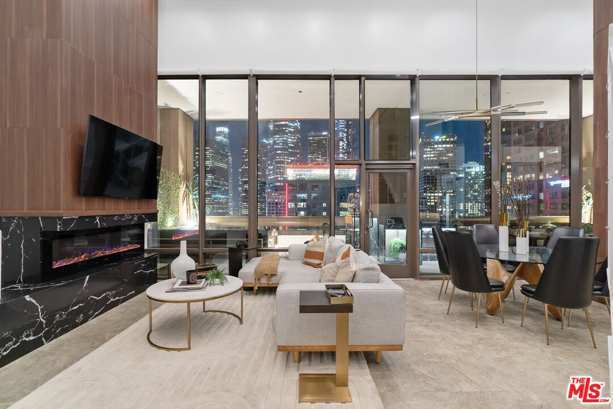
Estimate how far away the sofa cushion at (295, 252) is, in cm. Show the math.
Opposite edges: (288, 251), (305, 251)
Real size ~ 26.9 cm
Apparent size = 305 - 288 = 17 px
Focal length ~ 290 px
Distance from the camera = focal length * real size / apparent size = 290 * 26.9 / 17 = 458.9 cm
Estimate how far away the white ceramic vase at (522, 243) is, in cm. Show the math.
Opposite edges: (527, 232), (527, 253)
Real size ~ 25.2 cm
Apparent size = 253 - 232 = 21 px
Distance from the camera = focal length * real size / apparent size = 290 * 25.2 / 21 = 348.0 cm
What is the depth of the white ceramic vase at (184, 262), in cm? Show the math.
Opposite edges: (186, 241), (172, 274)
Real size ~ 35.7 cm
Apparent size = sqrt((186 - 172)**2 + (274 - 241)**2) = 36 px
Distance from the camera = focal length * real size / apparent size = 290 * 35.7 / 36 = 287.6 cm
